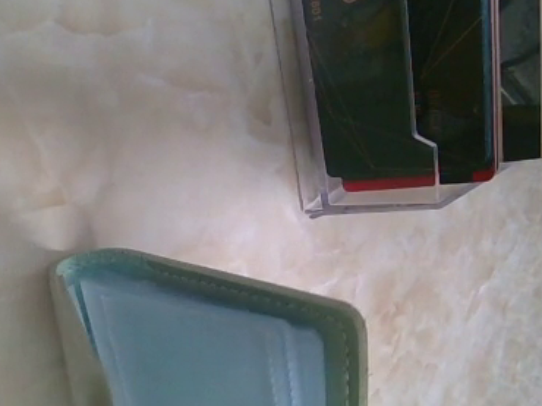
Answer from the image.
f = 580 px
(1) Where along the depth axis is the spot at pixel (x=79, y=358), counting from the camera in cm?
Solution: approx. 14.1 cm
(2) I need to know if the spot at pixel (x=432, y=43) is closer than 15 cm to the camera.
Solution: nope
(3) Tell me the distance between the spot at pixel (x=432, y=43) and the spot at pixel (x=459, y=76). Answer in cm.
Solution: approx. 1.4 cm
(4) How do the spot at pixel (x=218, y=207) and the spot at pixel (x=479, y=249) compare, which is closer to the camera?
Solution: the spot at pixel (x=218, y=207)
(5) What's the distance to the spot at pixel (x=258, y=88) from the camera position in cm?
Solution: approx. 20.0 cm
